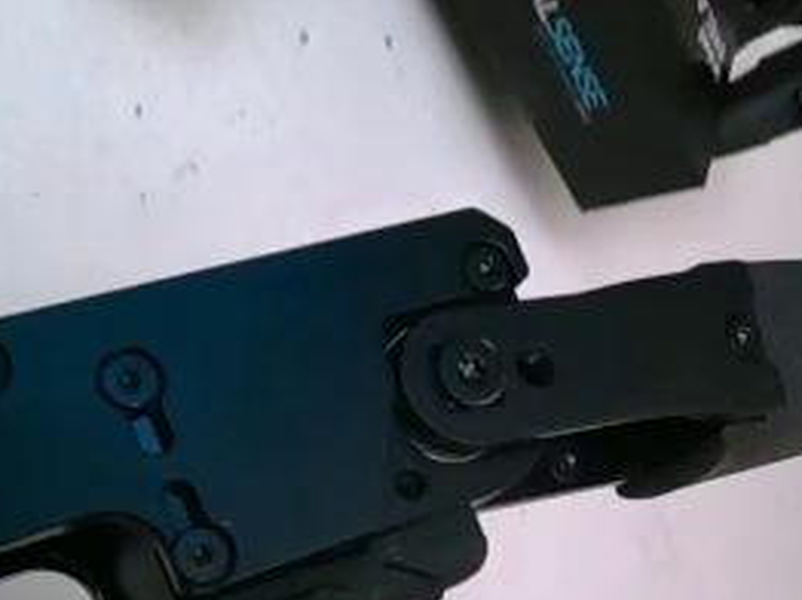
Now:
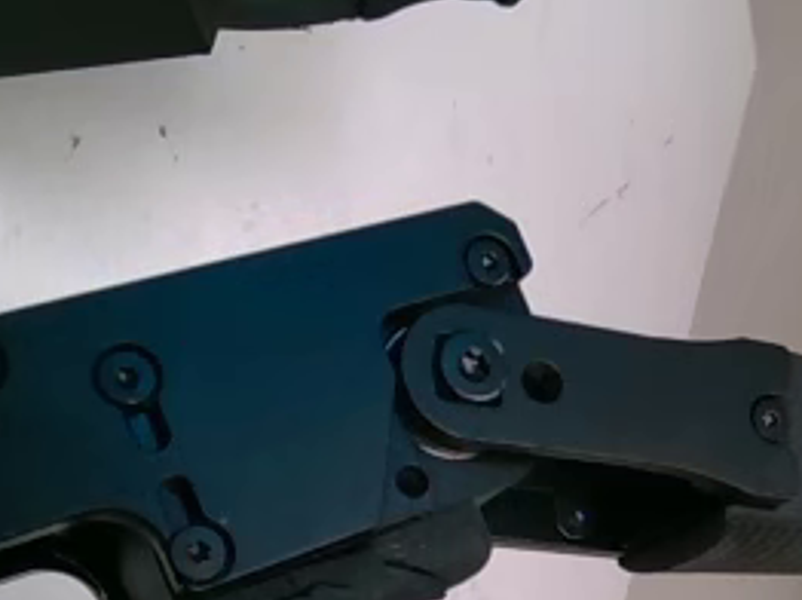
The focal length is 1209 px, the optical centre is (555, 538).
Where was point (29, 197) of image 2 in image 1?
[256, 86]
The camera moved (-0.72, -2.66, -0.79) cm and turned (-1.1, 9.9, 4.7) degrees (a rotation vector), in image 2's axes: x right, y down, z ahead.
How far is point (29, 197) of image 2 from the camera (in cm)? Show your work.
In image 1: (256, 86)
Lens distortion: small
Without the rotation = (256, 86) rotated by (1.1, -9.9, -4.7) degrees = (-22, 66)
Shift in y = 66 - 197 = -131 px
Pixels from centre = 66 - 538 = -472 px
Depth = (focal length · move down - pixels from centre · move ahead) / shift = (1209 · (-2.66) - (-472) · (-0.79)) / (-131) = (-3215.94 - 372.88) / (-131) = -3588.82 / (-131) = 27.4 cm
